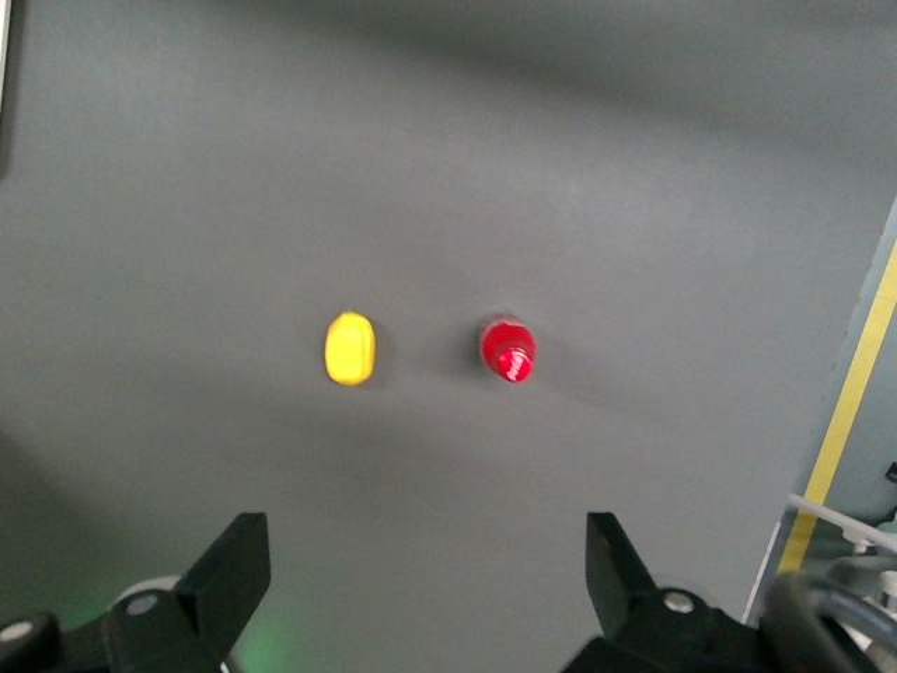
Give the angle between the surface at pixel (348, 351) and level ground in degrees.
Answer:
7
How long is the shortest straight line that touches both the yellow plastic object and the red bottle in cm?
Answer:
11.3
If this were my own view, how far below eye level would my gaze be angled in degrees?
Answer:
82
